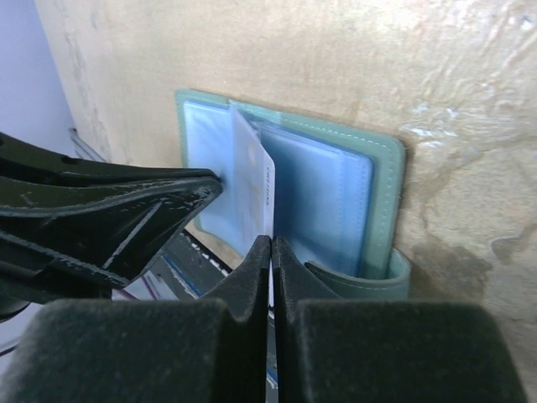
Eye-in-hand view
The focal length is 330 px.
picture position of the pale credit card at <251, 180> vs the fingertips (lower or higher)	higher
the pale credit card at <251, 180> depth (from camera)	6.5 inches
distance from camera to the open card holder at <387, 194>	4.5 inches
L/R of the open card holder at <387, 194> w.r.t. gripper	right
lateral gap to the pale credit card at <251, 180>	left by 0.4 inches
